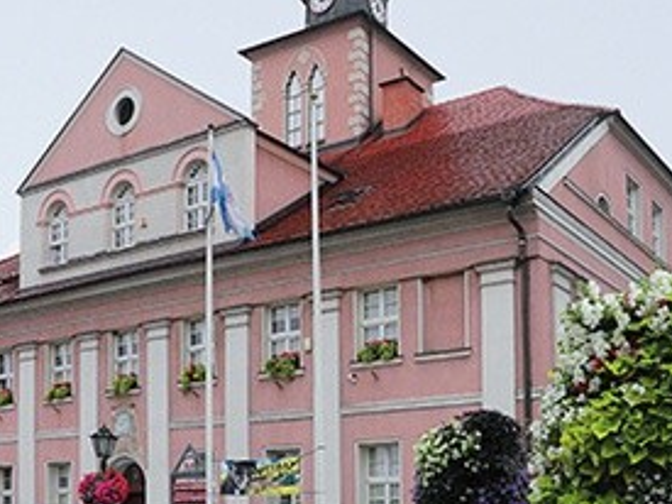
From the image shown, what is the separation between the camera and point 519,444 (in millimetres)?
13060

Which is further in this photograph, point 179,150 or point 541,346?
point 179,150

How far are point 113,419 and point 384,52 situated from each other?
12408mm

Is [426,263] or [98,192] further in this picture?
[98,192]

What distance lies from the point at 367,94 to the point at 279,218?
5512mm

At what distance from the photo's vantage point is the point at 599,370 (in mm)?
6590

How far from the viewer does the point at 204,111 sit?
112 ft

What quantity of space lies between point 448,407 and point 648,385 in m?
21.5

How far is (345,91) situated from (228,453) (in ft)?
35.3

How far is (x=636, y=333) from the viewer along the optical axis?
21.4ft

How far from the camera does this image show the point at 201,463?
32425mm

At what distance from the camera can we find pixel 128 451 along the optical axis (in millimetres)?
34092

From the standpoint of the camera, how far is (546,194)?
27.2 metres

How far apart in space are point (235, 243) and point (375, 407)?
5.72 m

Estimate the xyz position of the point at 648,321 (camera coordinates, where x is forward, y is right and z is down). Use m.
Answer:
(6.52, 1.58, 0.35)

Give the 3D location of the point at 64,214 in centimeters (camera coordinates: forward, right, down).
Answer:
(3793, -760, -110)

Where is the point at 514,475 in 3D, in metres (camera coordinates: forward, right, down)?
(12.75, 1.74, 2.17)

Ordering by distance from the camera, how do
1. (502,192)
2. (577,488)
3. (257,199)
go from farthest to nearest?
(257,199)
(502,192)
(577,488)

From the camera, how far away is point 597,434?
637cm

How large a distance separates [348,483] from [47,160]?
14735 mm

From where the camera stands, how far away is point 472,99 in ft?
120

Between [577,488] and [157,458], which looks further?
[157,458]

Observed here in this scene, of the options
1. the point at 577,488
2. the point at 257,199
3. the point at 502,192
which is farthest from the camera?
the point at 257,199
